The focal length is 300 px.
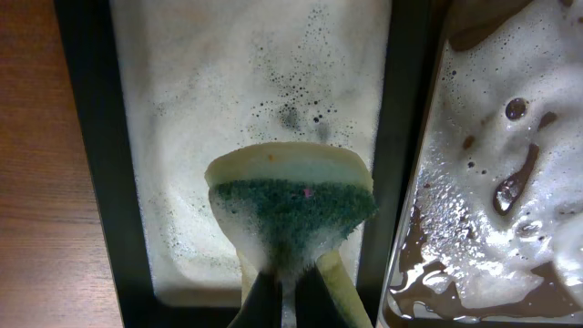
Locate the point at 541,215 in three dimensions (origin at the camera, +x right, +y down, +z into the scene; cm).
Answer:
(20.4, 4.1, 23.9)

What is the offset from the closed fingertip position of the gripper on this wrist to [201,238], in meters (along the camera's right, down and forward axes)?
(-0.071, 0.025, 0.140)

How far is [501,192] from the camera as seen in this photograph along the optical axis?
0.757ft

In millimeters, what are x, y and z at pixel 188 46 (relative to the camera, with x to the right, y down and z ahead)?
(-67, -76, 189)

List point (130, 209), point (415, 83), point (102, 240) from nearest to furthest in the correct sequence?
point (415, 83) → point (130, 209) → point (102, 240)

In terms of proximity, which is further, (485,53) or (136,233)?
(136,233)

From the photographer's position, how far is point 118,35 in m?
0.185

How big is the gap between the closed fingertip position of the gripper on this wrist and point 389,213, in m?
0.135

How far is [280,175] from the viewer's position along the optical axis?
0.301ft

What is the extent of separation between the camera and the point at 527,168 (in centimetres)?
22.4

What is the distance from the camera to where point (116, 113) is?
0.632 ft

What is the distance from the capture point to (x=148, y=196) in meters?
0.222

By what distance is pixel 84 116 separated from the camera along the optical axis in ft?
0.545

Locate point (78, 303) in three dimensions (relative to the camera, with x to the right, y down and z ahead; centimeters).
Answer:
(-18.8, 12.2, 25.8)

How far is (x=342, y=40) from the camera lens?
7.48 inches

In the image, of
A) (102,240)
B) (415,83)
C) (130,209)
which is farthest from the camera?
(102,240)

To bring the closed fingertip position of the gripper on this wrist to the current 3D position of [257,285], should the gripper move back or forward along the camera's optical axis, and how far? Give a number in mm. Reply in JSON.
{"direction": "back", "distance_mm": 23}

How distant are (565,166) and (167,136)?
0.980 ft

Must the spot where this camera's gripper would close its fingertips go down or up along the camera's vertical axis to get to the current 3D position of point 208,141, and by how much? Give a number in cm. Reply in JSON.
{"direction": "up", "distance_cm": 5.0}

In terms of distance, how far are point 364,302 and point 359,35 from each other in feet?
0.681

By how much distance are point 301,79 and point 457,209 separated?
16.0 centimetres

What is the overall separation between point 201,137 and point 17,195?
152mm

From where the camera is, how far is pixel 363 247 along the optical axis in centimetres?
23.8

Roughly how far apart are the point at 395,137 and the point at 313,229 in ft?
0.420

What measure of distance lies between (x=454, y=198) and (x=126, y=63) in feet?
0.840

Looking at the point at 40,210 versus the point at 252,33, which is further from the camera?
the point at 40,210
